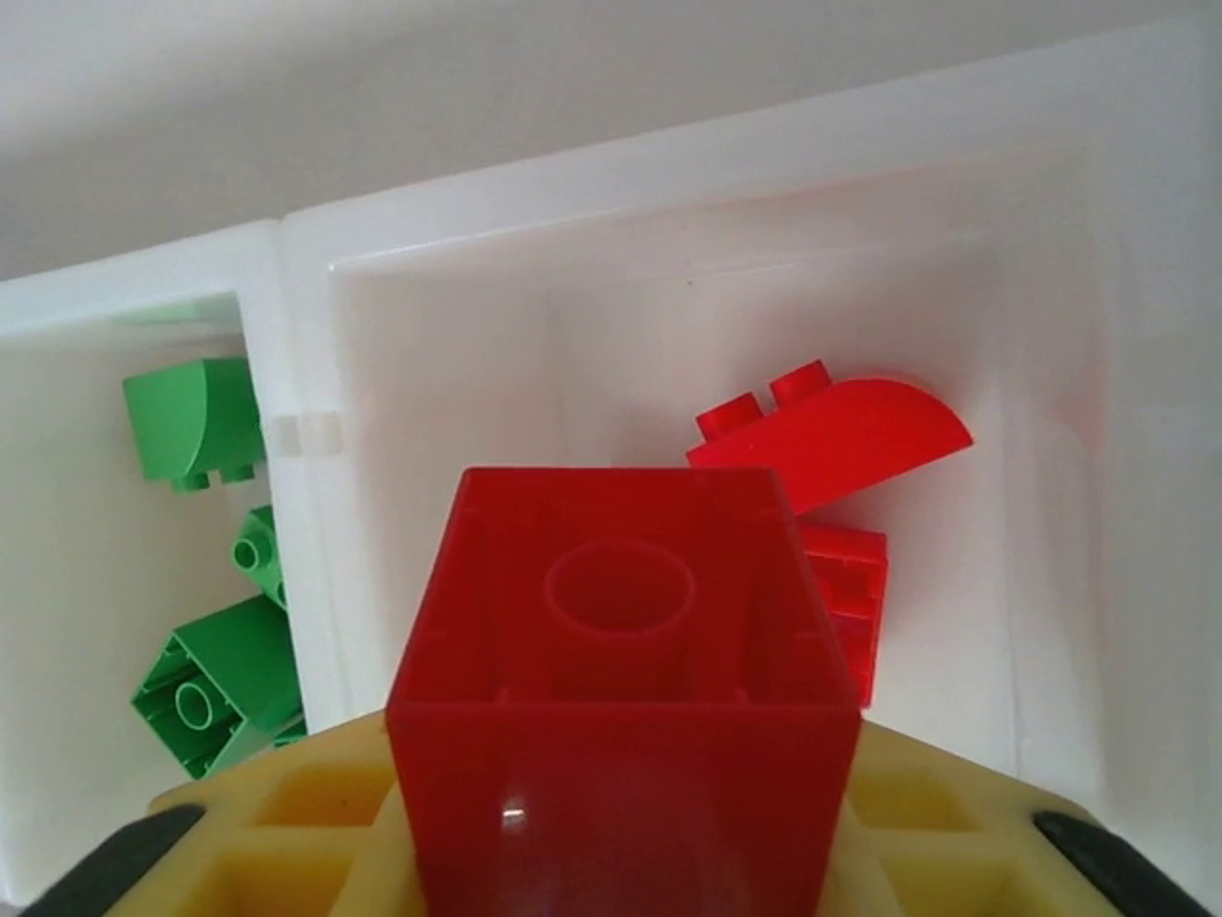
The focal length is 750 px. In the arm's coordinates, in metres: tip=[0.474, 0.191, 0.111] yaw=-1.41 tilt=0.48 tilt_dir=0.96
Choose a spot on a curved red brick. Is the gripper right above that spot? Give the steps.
Curved red brick: at (835, 432)
Where the gripper would land: (618, 726)
Error right in the picture ≈ 0.020 m
Error up in the picture ≈ 0.032 m
Picture right, in the arm's axes = (cos(yaw), sin(yaw)) = (cos(-1.41), sin(-1.41)) = (0.160, -0.987)
Picture up, in the arm's axes = (-sin(yaw), cos(yaw)) = (0.987, 0.160)
Move = error right × picture right + error up × picture up = 0.020 × (0.160, -0.987) + 0.032 × (0.987, 0.160) = (0.035, -0.015) m
New position = tip + move = (0.474, 0.191) + (0.035, -0.015) = (0.509, 0.176) m
Distance to move = √(0.035² + (-0.015)²) = 0.038 m
Lined up (within 0.02 m)? 0.038 ≥ 0.02, so no
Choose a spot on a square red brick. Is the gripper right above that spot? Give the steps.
Square red brick: at (623, 669)
Where the gripper would land: (618, 726)
Error right in the picture ≈ 0.008 m
Error up in the picture ≈ 0.018 m
Picture right, in the arm's axes = (cos(yaw), sin(yaw)) = (cos(-1.41), sin(-1.41)) = (0.160, -0.987)
Picture up, in the arm's axes = (-sin(yaw), cos(yaw)) = (0.987, 0.160)
Move = error right × picture right + error up × picture up = 0.008 × (0.160, -0.987) + 0.018 × (0.987, 0.160) = (0.019, -0.005) m
New position = tip + move = (0.474, 0.191) + (0.019, -0.005) = (0.493, 0.186) m
Distance to move = √(0.019² + (-0.005)²) = 0.01965 m
Lined up (within 0.02 m)? 0.01965 < 0.02, so yes
